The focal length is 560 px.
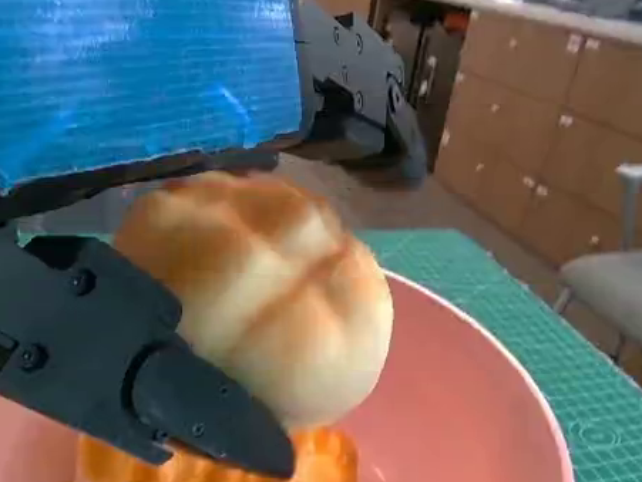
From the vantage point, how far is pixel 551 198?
2.12 m

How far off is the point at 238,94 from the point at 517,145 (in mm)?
2358

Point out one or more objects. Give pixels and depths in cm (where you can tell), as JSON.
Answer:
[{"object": "bowl", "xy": [476, 462], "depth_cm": 22.0}, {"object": "roll", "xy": [264, 292]}]

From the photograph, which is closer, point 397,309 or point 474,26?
point 397,309

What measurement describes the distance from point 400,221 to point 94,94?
223.2 cm

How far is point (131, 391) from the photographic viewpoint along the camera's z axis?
87 mm

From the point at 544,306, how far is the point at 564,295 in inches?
36.44

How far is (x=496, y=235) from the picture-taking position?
7.503ft

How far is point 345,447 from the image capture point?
0.22 meters

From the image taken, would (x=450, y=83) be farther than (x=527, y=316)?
Yes

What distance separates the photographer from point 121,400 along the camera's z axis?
0.09m

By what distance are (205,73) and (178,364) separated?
0.156 feet

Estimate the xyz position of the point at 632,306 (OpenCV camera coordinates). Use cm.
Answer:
(63.0, 13.2, 114.3)

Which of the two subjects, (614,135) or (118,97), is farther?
(614,135)

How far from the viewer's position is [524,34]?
2.22m

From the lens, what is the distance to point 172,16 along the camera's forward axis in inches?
2.70

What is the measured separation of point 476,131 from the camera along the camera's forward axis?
8.124 ft

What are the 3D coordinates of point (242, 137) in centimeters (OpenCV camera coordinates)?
(-1.1, -1.5, 8.0)
